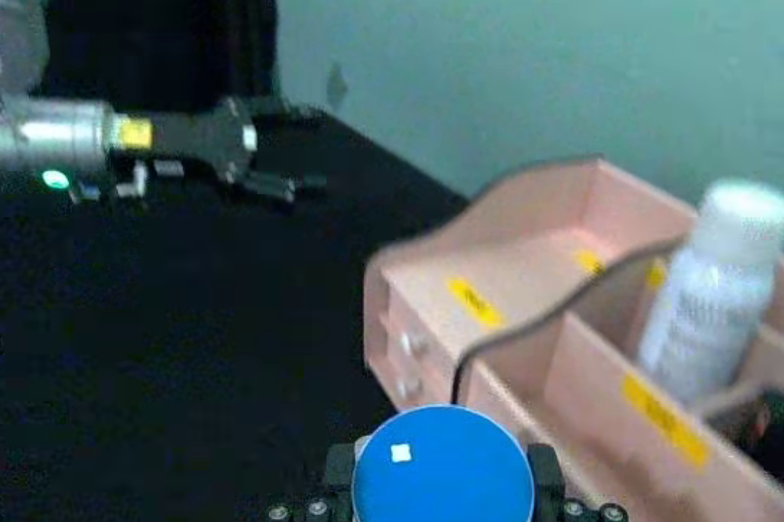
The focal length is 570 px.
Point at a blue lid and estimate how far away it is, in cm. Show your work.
Location: (442, 488)
Endpoints: (353, 491), (532, 491)
Size in pixels = 532 − 353 = 179 px
Physical size ≈ 4.5 cm
Distance from the camera = focal length × physical size / size in pixels = 570 × 4.5 / 179 = 14.3 cm
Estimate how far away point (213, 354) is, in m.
0.42
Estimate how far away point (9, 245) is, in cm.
52.2
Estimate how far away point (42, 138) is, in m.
0.36
